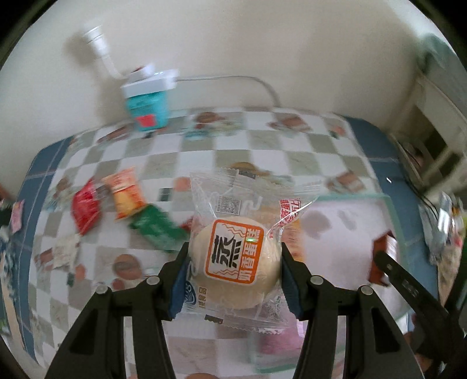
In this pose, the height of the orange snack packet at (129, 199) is 3.9 centimetres.
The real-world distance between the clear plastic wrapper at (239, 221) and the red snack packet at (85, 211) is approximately 27.9 centimetres.
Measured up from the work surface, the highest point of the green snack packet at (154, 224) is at 2.6 centimetres.
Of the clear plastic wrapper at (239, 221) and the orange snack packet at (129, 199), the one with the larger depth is the orange snack packet.
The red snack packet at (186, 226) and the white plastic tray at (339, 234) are 23.6 centimetres apart.
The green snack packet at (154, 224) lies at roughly 22.8 centimetres from the camera.
